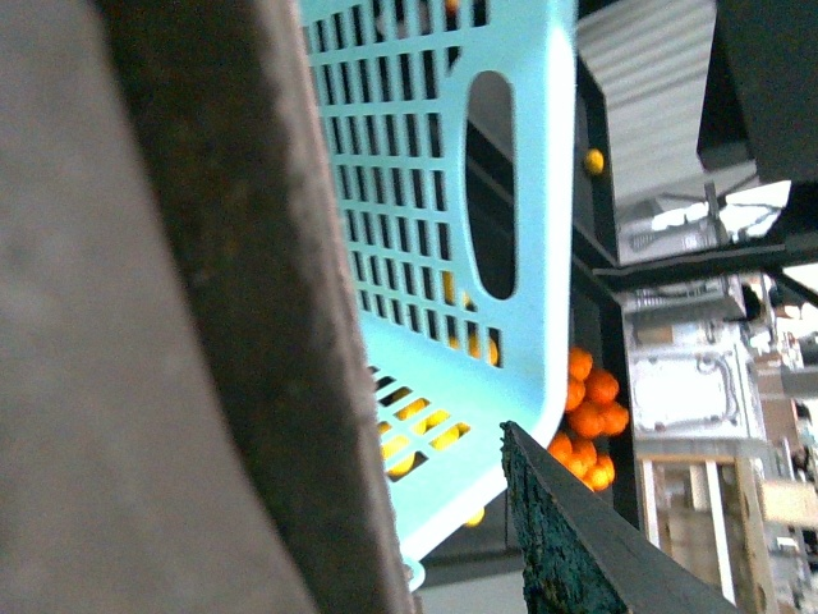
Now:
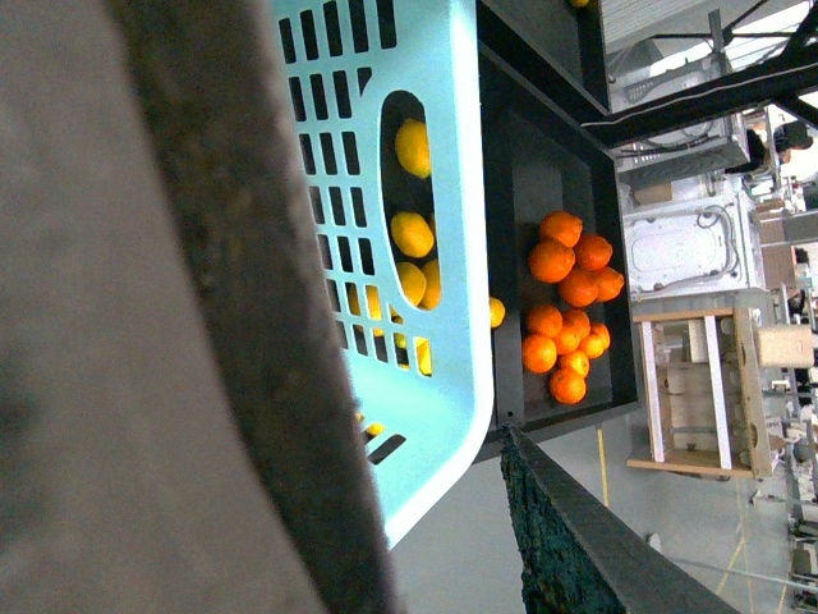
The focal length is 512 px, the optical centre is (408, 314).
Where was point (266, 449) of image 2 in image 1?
on the gripper
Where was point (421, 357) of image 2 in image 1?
moved
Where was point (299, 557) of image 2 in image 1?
on the gripper
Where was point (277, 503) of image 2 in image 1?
on the gripper
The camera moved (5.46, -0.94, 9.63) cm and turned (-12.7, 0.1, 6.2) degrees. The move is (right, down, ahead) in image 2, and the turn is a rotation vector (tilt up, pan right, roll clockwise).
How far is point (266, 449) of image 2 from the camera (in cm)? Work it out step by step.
Same point in image 1: it moves with the camera, so can't triangulate
Depth ≈ 8.0 cm
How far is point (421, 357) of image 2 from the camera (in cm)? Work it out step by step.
Same point in image 1: it moved, so can't triangulate
Depth ≈ 27.3 cm
